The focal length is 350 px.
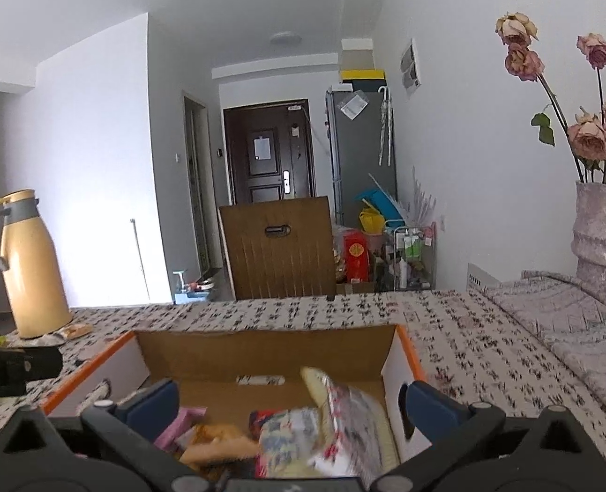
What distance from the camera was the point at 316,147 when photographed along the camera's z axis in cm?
465.4

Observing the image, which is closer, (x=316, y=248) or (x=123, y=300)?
(x=316, y=248)

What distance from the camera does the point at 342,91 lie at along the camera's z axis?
113.24 inches

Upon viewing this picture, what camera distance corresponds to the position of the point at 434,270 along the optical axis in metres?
2.014

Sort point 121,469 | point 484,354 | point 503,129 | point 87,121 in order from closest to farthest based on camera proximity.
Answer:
point 121,469
point 484,354
point 503,129
point 87,121

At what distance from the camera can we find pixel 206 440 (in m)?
0.242

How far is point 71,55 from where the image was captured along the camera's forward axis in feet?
7.847

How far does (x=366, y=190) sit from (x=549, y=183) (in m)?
2.241

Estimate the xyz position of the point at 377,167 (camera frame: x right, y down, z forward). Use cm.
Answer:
(64.8, -70.3, 299.6)

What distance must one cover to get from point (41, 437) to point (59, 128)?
11.472 ft

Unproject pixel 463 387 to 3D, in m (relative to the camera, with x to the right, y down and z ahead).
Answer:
(0.182, 0.152, 0.337)

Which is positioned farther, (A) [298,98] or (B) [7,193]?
(A) [298,98]

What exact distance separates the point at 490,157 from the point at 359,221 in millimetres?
1698

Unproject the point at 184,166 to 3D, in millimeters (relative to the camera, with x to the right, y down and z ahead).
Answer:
(-1179, -829, 3335)

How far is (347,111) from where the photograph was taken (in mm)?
2901

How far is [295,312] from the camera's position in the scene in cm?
60.8

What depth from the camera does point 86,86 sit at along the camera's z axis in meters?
2.457

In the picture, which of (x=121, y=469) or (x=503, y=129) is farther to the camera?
(x=503, y=129)

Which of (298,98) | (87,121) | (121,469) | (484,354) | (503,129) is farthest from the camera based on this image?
(298,98)

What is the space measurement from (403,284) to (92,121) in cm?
283.1

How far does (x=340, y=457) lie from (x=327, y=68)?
15.978 feet

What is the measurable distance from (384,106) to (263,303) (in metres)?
2.710

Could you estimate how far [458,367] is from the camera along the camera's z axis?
38.1 cm
